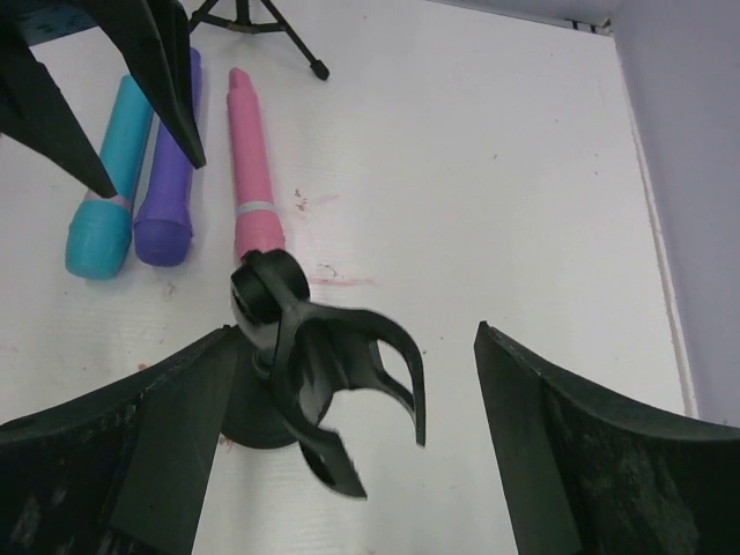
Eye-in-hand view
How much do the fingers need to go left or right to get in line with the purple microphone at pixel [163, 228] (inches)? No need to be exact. Left: 7 in.
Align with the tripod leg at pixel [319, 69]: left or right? Left.
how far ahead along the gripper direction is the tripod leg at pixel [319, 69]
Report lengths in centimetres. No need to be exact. 42 cm.
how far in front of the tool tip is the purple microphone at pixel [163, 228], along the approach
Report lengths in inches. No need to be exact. 8 in.
